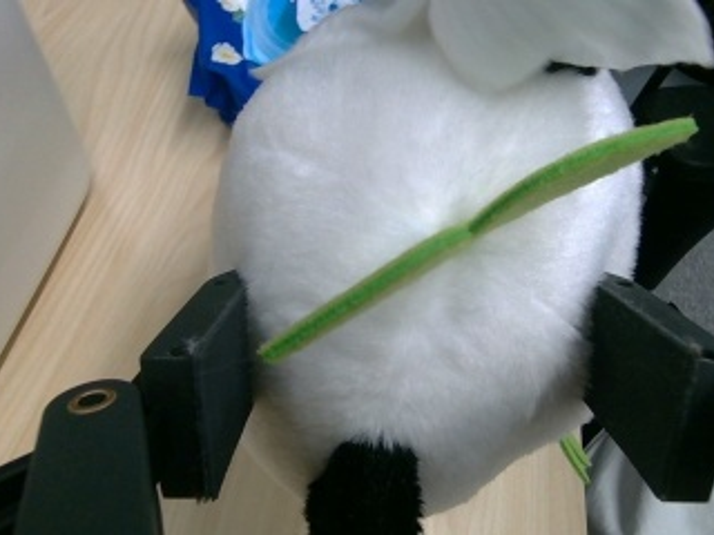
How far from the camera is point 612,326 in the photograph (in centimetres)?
8.2

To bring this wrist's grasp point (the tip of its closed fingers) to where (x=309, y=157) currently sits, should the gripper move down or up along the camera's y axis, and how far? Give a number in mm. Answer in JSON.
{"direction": "up", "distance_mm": 27}

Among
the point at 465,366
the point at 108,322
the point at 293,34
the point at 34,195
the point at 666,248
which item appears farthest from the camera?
the point at 666,248

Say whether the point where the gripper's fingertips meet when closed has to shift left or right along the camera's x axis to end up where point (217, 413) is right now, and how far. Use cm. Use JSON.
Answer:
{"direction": "left", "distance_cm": 3.5}

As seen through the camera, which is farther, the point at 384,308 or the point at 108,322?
the point at 108,322

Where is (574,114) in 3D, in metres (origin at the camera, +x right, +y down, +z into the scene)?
(0.040, -0.028, 0.087)

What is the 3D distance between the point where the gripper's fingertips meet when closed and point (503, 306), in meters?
0.031

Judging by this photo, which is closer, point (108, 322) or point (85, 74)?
point (108, 322)

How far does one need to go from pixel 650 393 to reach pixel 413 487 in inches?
1.54

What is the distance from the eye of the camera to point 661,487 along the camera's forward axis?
0.227ft

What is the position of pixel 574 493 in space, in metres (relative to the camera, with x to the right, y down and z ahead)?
(0.117, 0.122, 0.255)

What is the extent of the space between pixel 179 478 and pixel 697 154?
0.425 metres

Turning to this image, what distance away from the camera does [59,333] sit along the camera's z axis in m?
0.262

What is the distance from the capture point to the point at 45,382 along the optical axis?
0.817 feet

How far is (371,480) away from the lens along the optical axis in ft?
0.257

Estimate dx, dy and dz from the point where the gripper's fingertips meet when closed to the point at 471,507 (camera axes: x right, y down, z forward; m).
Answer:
(0.045, 0.117, 0.134)

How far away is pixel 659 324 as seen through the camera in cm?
7.0

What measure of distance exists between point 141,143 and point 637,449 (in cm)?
34.2

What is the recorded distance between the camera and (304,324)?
0.082 m

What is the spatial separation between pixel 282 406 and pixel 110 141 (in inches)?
12.14

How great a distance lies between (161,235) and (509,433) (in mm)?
266

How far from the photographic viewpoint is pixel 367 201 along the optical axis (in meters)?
0.086

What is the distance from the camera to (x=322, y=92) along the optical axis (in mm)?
92

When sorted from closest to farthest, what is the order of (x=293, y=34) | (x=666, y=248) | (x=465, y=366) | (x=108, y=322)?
(x=465, y=366)
(x=108, y=322)
(x=293, y=34)
(x=666, y=248)

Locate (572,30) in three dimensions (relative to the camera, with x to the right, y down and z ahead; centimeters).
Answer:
(3.9, -4.3, 8.5)

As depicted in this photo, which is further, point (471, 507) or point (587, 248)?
point (471, 507)

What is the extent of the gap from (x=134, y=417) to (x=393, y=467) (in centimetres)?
4.1
